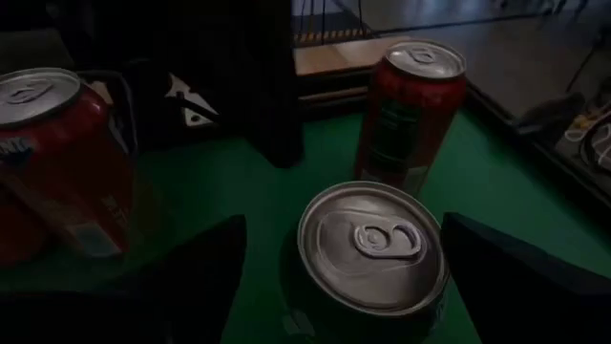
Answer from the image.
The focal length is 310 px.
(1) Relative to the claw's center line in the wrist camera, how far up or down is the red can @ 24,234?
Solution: Target offset 0.059 meters down.
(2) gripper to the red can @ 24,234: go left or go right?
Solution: Hmm, left.
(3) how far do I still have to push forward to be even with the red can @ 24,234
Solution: It's 0.091 meters.
